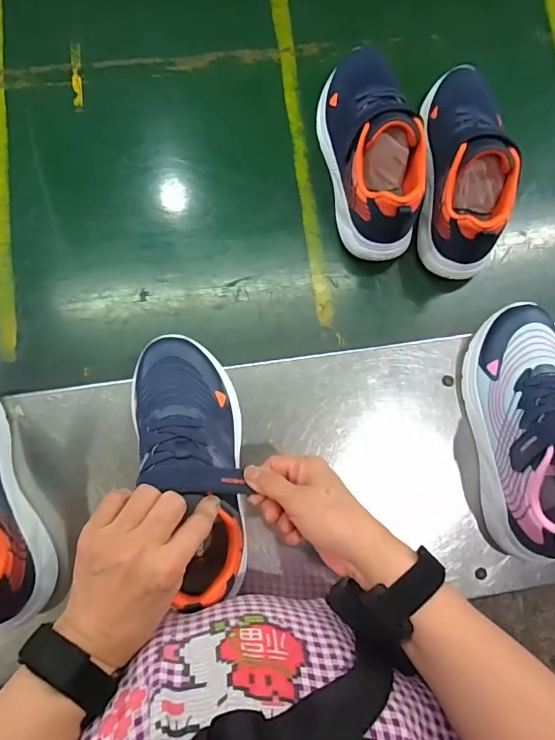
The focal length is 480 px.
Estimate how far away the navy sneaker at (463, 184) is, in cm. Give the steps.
Edges: (472, 65), (466, 280)
Actual size parallel to the image plane ≈ 23.5 cm
Apparent size = √((472 - 466)² + (280 - 65)²) = 215 px
Distance from the camera = focal length · actual size / apparent size = 480 · 23.5 / 215 = 52.5 cm
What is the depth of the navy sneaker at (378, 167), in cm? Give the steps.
Edges: (351, 51), (397, 257)
Actual size parallel to the image plane ≈ 23.0 cm
Apparent size = √((397 - 351)² + (257 - 51)²) = 211 px
Distance from the camera = focal length · actual size / apparent size = 480 · 23.0 / 211 = 52.3 cm
